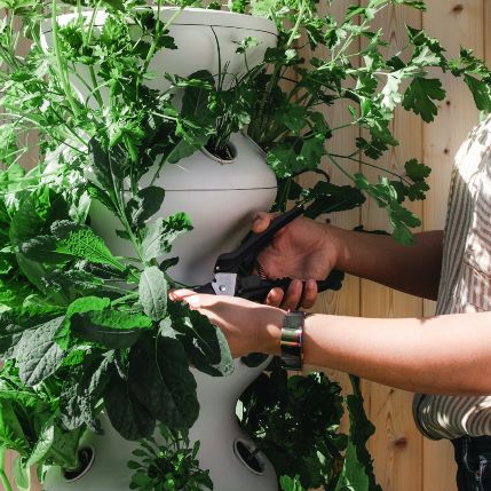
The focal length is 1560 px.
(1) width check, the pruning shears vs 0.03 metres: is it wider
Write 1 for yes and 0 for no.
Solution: 1
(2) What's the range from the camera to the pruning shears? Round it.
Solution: 1.6 metres.
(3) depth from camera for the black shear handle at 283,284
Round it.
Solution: 1.6 metres.
